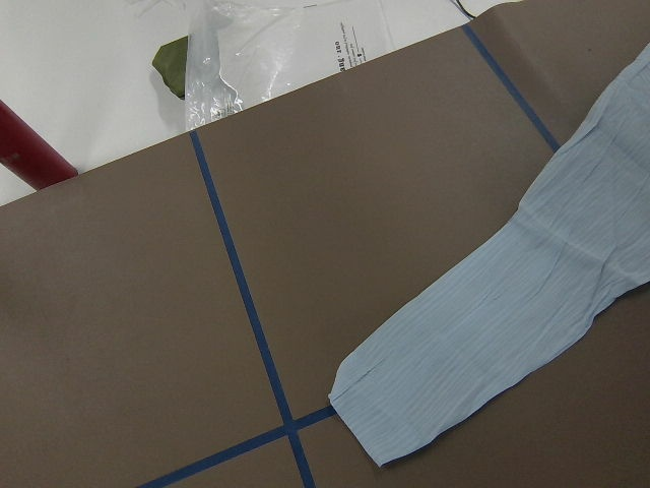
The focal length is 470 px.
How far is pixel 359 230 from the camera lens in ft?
1.798

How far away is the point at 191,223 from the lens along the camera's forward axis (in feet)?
1.895

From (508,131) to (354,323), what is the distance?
0.992 ft

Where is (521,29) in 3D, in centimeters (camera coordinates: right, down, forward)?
(26.4, -29.2, 63.5)

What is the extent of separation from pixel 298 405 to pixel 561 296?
0.964ft

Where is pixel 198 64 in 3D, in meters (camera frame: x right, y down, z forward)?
(-0.204, -0.292, 0.757)

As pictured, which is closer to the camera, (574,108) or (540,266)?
(540,266)

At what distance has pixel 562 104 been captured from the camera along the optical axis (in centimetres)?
58.3

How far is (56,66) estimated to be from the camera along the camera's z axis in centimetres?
85.1

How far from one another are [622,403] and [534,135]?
310mm

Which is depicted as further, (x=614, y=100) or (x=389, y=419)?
(x=614, y=100)

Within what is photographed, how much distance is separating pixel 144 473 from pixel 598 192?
1.866 feet

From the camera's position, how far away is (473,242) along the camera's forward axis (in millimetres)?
525

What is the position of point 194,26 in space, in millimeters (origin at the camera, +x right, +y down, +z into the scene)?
(-219, -368, 789)

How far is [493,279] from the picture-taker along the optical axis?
0.506 meters

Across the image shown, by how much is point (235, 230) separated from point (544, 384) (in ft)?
1.223

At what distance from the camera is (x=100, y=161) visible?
752 millimetres

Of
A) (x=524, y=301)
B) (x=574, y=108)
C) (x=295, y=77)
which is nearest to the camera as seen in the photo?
(x=524, y=301)

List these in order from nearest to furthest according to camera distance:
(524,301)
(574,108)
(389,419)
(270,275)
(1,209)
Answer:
(389,419) < (524,301) < (270,275) < (574,108) < (1,209)

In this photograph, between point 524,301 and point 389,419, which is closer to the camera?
point 389,419

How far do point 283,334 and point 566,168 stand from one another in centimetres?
37.5

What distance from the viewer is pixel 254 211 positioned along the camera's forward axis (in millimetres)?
573

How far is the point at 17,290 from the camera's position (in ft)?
1.861
